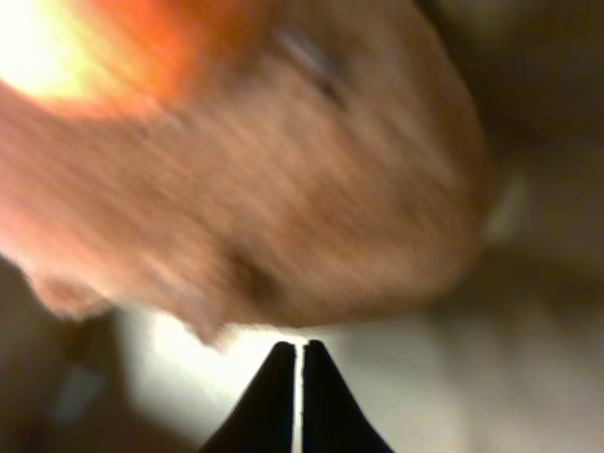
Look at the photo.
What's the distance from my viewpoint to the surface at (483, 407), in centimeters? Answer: roughly 13.3 cm
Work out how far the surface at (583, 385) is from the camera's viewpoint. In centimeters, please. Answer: roughly 13.0 cm
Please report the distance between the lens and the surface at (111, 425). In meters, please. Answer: roughly 0.147 m
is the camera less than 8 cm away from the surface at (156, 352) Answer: no
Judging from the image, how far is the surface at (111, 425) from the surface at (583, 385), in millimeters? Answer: roughly 161 mm
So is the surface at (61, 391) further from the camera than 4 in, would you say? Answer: yes
